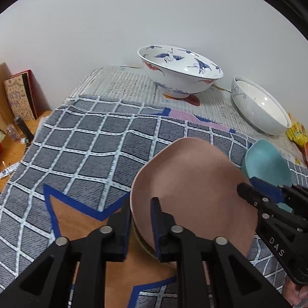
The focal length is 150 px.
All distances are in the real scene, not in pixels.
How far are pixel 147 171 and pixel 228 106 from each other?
298 millimetres

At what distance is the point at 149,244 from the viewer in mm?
105

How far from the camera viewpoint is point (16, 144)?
0.35m

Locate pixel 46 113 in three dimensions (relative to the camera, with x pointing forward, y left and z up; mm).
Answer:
(466, 437, 179)

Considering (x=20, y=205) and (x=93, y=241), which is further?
(x=20, y=205)

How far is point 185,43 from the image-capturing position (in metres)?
0.30

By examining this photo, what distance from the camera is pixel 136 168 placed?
16.9 cm

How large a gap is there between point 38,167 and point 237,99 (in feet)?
1.30

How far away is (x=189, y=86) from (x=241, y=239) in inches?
9.59

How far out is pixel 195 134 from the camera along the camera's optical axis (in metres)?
0.22

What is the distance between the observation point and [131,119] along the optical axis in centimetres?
22.1

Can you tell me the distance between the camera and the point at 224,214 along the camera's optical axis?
0.478 ft

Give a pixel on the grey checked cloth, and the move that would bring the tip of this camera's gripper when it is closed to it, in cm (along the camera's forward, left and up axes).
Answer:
(86, 147), offset (5.6, 7.9, 5.5)

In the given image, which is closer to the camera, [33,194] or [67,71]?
[33,194]

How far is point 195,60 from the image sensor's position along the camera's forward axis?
0.993 feet

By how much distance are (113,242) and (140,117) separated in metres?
0.19

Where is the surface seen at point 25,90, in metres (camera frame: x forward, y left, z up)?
(0.336, 0.455, 0.247)
